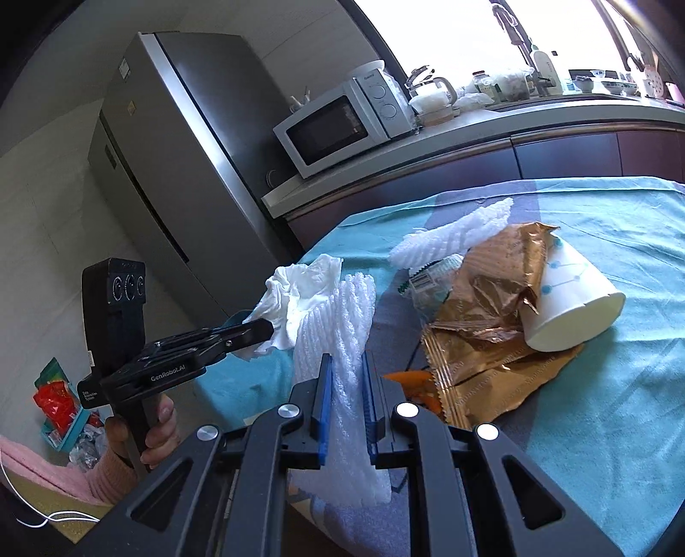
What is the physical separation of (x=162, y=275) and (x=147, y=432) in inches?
52.79

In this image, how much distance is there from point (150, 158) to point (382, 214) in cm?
92.8

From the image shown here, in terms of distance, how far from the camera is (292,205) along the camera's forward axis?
2.583 ft

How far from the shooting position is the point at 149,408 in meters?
0.157

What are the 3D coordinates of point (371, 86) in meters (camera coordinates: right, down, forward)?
(0.084, -0.654, 0.626)

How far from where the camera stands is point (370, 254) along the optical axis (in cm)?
36.2

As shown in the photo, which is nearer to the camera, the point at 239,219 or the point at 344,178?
the point at 344,178

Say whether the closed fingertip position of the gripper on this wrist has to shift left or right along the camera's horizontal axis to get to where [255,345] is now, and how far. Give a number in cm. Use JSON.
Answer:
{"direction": "left", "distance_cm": 7.4}

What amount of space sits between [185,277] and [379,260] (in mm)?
1128

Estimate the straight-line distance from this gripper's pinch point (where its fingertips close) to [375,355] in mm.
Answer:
98

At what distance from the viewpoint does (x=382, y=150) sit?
65.7cm

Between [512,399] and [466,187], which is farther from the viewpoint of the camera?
[466,187]

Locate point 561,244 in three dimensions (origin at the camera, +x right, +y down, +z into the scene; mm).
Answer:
(154, -37, 137)

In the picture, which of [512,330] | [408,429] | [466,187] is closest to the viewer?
[408,429]

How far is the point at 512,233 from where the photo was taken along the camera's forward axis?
0.488 ft

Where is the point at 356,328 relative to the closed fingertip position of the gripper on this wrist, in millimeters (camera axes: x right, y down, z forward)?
(5, -21, -1)

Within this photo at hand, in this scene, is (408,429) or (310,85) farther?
(310,85)

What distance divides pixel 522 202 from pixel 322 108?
0.735m

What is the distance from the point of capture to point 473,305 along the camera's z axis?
162mm

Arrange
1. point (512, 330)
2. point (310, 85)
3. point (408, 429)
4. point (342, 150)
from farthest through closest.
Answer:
1. point (310, 85)
2. point (342, 150)
3. point (512, 330)
4. point (408, 429)

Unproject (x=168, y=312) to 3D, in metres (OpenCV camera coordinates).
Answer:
(-1.023, 0.093, 1.274)

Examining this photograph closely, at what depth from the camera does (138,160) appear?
715 millimetres

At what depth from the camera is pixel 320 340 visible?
141 millimetres

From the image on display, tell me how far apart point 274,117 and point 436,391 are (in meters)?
1.201

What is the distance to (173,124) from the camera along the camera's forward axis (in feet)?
1.907

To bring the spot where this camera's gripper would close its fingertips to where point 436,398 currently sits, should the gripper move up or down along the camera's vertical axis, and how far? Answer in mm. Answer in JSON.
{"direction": "down", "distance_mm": 27}

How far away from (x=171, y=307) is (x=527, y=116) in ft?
5.803
